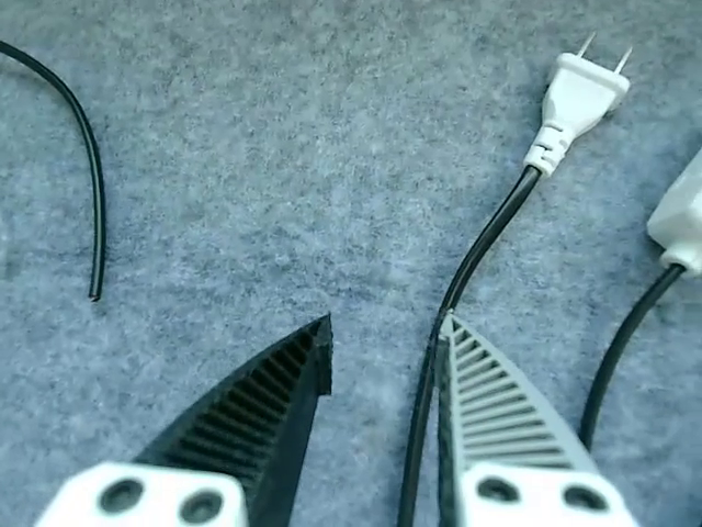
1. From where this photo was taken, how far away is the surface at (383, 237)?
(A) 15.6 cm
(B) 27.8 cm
A
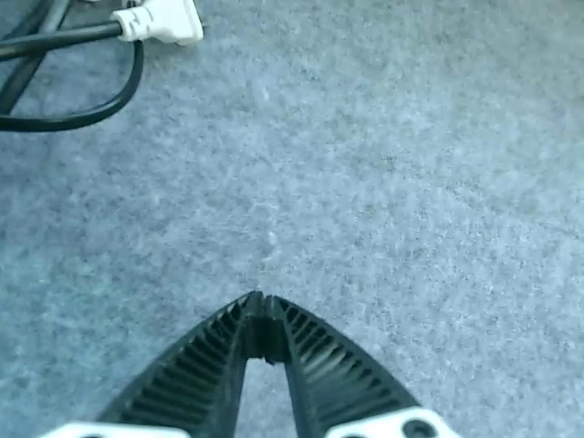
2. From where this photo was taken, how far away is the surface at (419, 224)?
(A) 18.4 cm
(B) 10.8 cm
A
